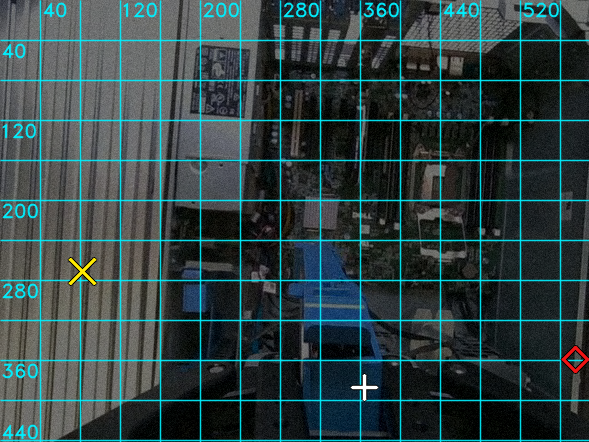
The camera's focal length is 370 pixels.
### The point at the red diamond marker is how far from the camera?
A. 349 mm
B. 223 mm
A

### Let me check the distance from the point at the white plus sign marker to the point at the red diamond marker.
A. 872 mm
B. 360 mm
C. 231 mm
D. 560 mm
B

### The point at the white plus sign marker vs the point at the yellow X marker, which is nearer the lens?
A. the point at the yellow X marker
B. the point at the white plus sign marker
B

